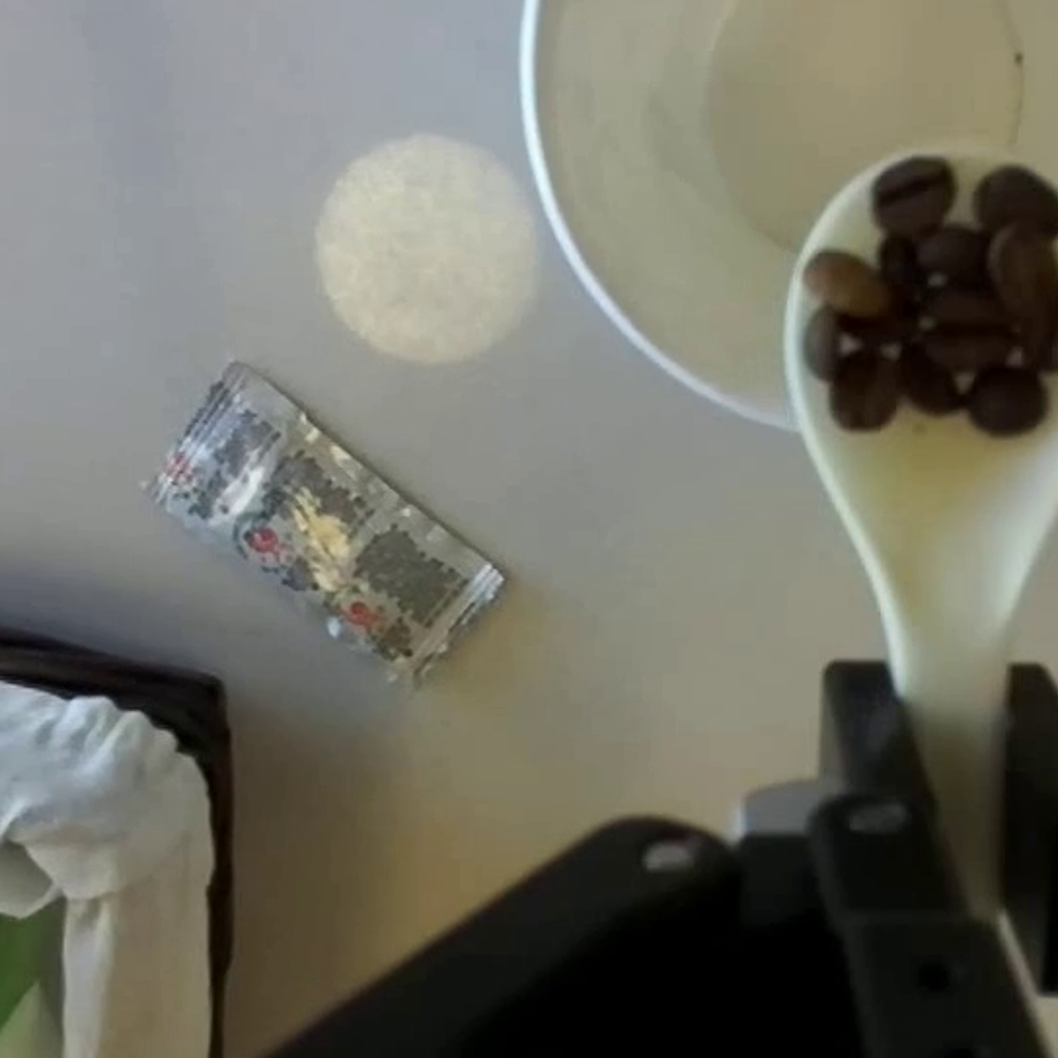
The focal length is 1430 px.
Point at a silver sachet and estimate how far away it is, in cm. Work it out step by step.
Location: (332, 529)
Endpoints: (188, 423), (468, 633)
Span in pixels = √((468 - 188)² + (633 - 423)²) = 350 px
Actual span ≈ 7.6 cm
Distance = focal length · actual span / span in pixels = 1430 · 7.6 / 350 = 31.1 cm
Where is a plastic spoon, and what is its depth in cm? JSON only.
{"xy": [947, 529], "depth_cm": 15.7}
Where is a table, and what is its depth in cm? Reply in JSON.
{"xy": [583, 745], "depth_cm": 32.8}
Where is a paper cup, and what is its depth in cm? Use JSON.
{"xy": [858, 80], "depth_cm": 27.1}
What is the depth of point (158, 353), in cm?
30.7
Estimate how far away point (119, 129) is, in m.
0.292
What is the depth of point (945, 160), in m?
0.158
